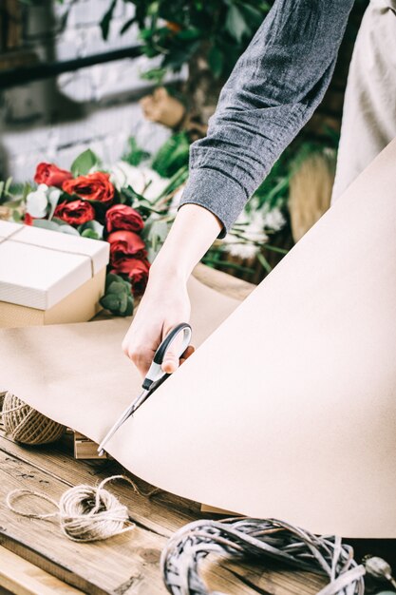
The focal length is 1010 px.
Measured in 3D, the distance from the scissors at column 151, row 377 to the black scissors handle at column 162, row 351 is 4.0 centimetres.
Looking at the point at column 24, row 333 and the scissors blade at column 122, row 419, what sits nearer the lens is the scissors blade at column 122, row 419.
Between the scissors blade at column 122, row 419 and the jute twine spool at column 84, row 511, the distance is 11.7 centimetres.
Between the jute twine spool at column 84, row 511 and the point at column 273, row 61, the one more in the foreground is the jute twine spool at column 84, row 511.
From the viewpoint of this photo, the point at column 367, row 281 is 115.0 centimetres away.
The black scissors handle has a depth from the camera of 115.9 centimetres.
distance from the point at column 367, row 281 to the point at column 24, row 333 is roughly 47.6 centimetres
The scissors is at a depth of 117.8 centimetres.
